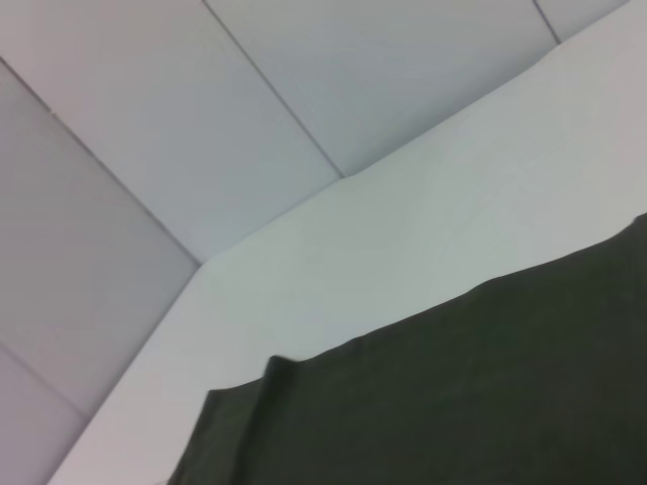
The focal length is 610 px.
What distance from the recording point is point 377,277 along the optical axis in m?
0.674

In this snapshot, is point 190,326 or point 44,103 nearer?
point 190,326

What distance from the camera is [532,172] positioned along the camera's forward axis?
2.034 feet

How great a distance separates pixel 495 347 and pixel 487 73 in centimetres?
56.7

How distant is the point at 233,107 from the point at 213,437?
0.604m

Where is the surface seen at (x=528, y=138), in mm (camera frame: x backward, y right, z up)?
(-687, 222, 118)

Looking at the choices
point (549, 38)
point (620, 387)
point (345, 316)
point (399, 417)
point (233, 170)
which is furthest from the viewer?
point (233, 170)

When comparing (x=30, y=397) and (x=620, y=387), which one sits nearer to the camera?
(x=620, y=387)

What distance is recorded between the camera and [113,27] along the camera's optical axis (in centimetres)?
102.9

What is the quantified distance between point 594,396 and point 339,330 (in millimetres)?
320

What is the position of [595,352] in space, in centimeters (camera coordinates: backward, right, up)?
(-37.4, 16.1, -6.5)

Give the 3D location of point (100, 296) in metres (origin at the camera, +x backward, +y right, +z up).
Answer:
(-1.109, -0.411, -0.094)

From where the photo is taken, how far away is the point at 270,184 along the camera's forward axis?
3.708ft

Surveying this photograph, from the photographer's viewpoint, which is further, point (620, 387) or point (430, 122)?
point (430, 122)

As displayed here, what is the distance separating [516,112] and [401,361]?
40.9 centimetres

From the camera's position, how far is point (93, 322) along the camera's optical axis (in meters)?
1.079

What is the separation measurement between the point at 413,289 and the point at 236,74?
1.902ft

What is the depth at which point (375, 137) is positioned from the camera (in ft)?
3.319

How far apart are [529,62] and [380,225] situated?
0.332m

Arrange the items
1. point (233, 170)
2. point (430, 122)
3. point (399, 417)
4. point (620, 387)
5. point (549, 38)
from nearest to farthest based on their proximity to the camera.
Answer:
1. point (620, 387)
2. point (399, 417)
3. point (549, 38)
4. point (430, 122)
5. point (233, 170)

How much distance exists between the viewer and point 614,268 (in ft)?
1.384

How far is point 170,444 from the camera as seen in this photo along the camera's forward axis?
0.717 metres

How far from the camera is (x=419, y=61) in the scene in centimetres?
91.5
